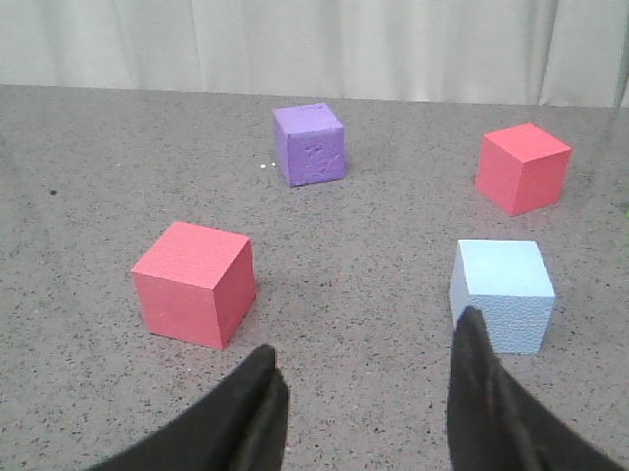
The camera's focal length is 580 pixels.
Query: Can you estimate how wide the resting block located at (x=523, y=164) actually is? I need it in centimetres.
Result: Approx. 8.3 centimetres
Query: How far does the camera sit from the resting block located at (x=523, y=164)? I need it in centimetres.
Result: Approx. 53.0 centimetres
